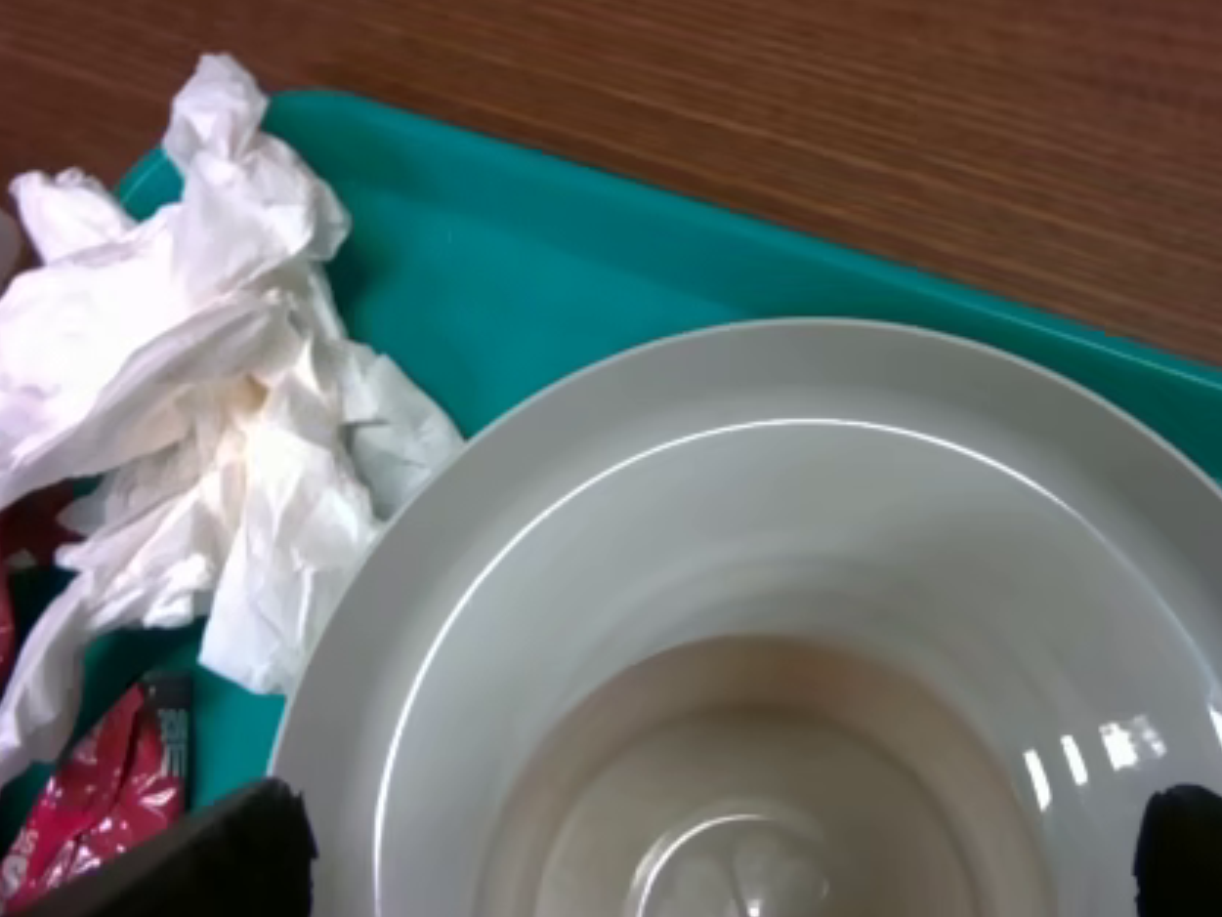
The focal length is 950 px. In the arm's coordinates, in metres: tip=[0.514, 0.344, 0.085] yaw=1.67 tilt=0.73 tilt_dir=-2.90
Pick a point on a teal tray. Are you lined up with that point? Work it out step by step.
Teal tray: pixel (526, 265)
Going straight down, the gripper lands at: (778, 806)
Error right in the picture ≈ -0.057 m
Error up in the picture ≈ 0.115 m
Picture right, in the arm's axes = (cos(yaw), sin(yaw)) = (cos(1.67), sin(1.67)) = (-0.099, 0.995)
Picture up, in the arm's axes = (-sin(yaw), cos(yaw)) = (-0.995, -0.099)
Move = error right * picture right + error up * picture up = -0.057 * (-0.099, 0.995) + 0.115 * (-0.995, -0.099) = (-0.109, -0.068) m
Goal = tip + move = (0.514, 0.344) + (-0.109, -0.068) = (0.405, 0.276) m
Length of the move = sqrt((-0.109)^2 + (-0.068)^2) = 0.128 m
Lined up (within 0.02 m)? 0.128 >= 0.02, so no
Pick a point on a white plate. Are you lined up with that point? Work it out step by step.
White plate: pixel (836, 484)
Going straight down, the gripper lands at: (778, 806)
Error right in the picture ≈ 0.012 m
Error up in the picture ≈ 0.059 m
Picture right, in the arm's axes = (cos(yaw), sin(yaw)) = (cos(1.67), sin(1.67)) = (-0.099, 0.995)
Picture up, in the arm's axes = (-sin(yaw), cos(yaw)) = (-0.995, -0.099)
Move = error right * picture right + error up * picture up = 0.012 * (-0.099, 0.995) + 0.059 * (-0.995, -0.099) = (-0.060, 0.006) m
Goal = tip + move = (0.514, 0.344) + (-0.060, 0.006) = (0.454, 0.350) m
Length of the move = sqrt((-0.060)^2 + 0.006^2) = 0.060 m
Lined up (within 0.02 m)? 0.060 >= 0.02, so no
